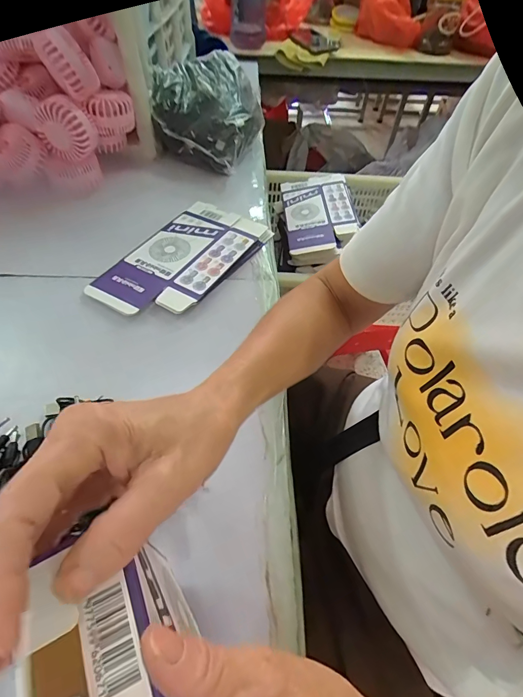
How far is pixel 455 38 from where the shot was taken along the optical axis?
933 millimetres

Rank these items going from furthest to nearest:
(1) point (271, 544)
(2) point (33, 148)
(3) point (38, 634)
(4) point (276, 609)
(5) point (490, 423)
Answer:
(2) point (33, 148) → (1) point (271, 544) → (4) point (276, 609) → (5) point (490, 423) → (3) point (38, 634)

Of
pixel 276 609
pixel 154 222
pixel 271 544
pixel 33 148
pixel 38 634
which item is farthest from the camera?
pixel 154 222

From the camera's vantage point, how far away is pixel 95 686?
0.422 ft

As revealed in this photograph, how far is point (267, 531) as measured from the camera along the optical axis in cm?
30.4

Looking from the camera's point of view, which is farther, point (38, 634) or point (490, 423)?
point (490, 423)

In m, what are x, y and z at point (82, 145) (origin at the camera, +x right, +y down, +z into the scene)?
(-0.238, -0.270, 0.501)

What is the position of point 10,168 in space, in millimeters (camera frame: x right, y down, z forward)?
(-324, -232, 486)

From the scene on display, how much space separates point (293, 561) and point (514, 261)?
0.823ft

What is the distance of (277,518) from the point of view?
0.308 meters

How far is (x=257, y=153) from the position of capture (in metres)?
0.652

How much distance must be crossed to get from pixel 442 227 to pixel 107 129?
0.489 m

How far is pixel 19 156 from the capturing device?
480mm

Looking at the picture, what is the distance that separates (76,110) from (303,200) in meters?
0.390

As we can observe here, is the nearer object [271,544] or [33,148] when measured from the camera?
[271,544]

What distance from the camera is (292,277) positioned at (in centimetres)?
61.4

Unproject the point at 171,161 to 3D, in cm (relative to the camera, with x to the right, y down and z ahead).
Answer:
(-14.7, -30.4, 61.0)

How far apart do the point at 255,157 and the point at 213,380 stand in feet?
1.800

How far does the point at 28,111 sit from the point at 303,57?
2.166 feet

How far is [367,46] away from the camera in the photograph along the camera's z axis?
93.8cm

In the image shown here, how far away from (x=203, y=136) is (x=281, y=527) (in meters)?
0.537

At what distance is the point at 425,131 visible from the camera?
1383 mm
